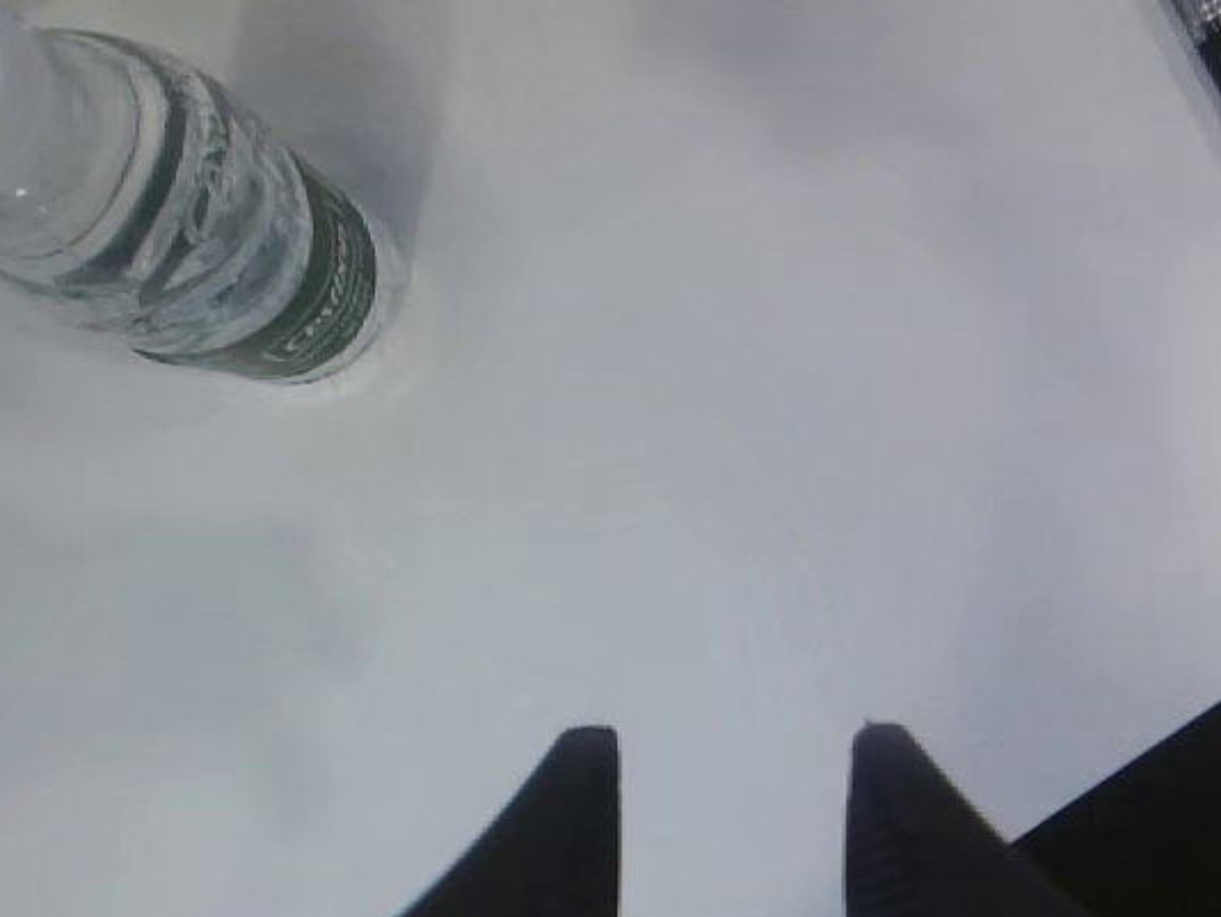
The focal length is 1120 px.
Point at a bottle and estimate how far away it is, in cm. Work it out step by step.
Location: (145, 206)
Edges: (108, 332), (216, 85)
Size in pixels = sqrt((216 - 108)**2 + (332 - 85)**2) = 270 px
True size ~ 5.5 cm
Distance = focal length * true size / size in pixels = 1120 * 5.5 / 270 = 22.8 cm
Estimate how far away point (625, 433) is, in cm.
34.8
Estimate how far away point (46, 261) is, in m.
0.212
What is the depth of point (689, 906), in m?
0.353
